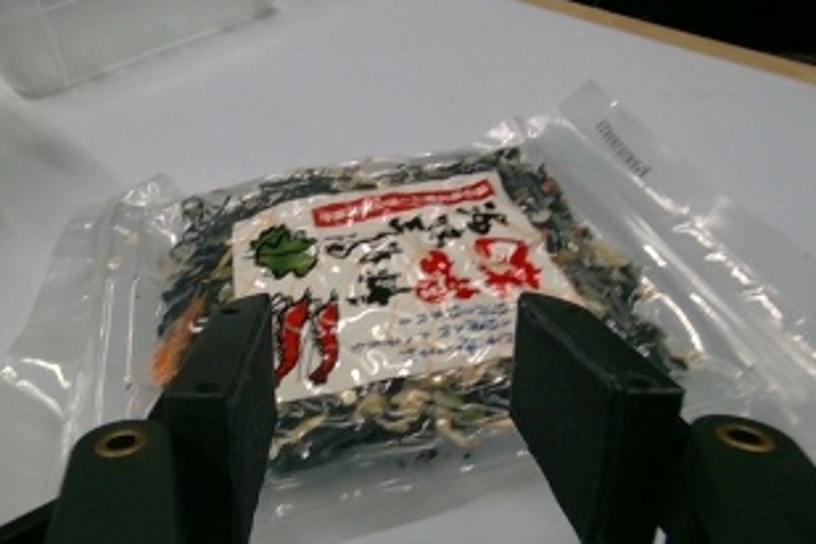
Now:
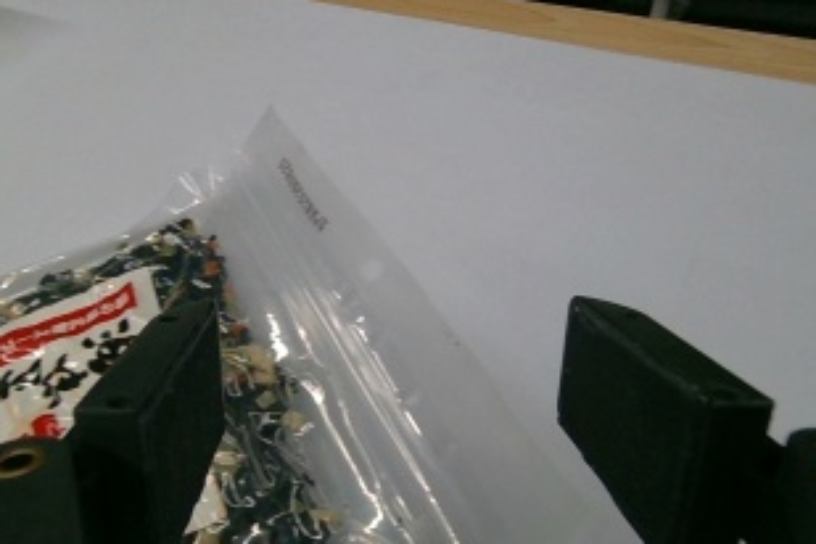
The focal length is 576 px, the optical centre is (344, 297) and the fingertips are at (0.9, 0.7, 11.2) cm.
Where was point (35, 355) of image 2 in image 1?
[415, 211]
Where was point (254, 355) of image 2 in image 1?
[600, 246]
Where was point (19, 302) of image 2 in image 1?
[387, 177]
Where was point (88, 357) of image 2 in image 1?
[465, 220]
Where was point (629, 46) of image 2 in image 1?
out of view
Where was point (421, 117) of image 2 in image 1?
[708, 120]
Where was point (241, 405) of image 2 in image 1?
[600, 276]
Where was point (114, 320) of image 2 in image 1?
[480, 201]
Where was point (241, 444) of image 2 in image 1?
[608, 299]
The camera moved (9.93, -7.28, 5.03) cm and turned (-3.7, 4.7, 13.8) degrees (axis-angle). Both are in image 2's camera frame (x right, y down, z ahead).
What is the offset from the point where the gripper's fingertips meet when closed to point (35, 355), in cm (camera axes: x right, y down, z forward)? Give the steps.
Match in image 1: (415, 211)
Lens distortion: small
Without the rotation = (415, 211) rotated by (3.7, -4.7, -13.8) degrees = (341, 164)
Parallax in x = 341 − 35 = 306 px
Pixels from centre = 341 − 344 = -3 px
Depth = (focal length × move right − pixels from centre × move ahead) / parallax = (576 × 9.93 − (-3) × 5.03) / 306 = (5719.68 − (-15.09)) / 306 = 5734.77 / 306 = 18.7 cm
Right of the camera = (x − centre x) × depth / focal length = (35 − 344) × 18.7 / 576 = -10.0 cm
Down from the camera = (y − centre y) × depth / focal length = (355 − 297) × 18.7 / 576 = 1.9 cm
From the fingertips = (right, down, depth) − fingertips = (-10.0, 1.9, 18.7) − (0.9, 0.7, 11.2) = (-10.9, 1.2, 7.5) cm
Is that point where the fingertips would close? no
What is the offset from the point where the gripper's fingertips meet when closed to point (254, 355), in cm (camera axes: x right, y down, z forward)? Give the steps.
Match in image 1: (600, 246)
Lens distortion: small
Without the rotation = (600, 246) rotated by (3.7, -4.7, -13.8) degrees = (525, 158)
Parallax in x = 525 − 254 = 271 px
Pixels from centre = 525 − 344 = 181 px
Depth = (focal length × move right − pixels from centre × move ahead) / parallax = (576 × 9.93 − 181 × 5.03) / 271 = (5719.68 − 910.43) / 271 = 4809.25 / 271 = 17.7 cm
Right of the camera = (x − centre x) × depth / focal length = (254 − 344) × 17.7 / 576 = -2.8 cm
Down from the camera = (y − centre y) × depth / focal length = (355 − 297) × 17.7 / 576 = 1.8 cm
From the fingertips = (right, down, depth) − fingertips = (-2.8, 1.8, 17.7) − (0.9, 0.7, 11.2) = (-3.7, 1.1, 6.5) cm
Is that point where the fingertips would close? no
